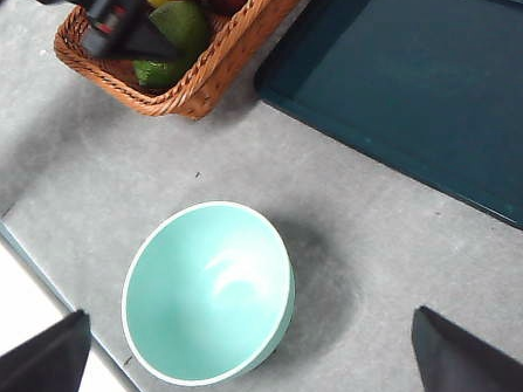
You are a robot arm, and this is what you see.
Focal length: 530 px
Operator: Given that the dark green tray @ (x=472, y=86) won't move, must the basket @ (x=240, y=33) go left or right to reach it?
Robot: right
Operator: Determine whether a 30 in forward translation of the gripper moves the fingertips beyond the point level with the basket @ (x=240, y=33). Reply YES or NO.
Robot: YES
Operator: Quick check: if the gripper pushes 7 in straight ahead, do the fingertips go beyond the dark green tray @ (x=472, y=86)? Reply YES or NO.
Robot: NO
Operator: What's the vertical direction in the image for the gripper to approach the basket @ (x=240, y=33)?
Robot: up
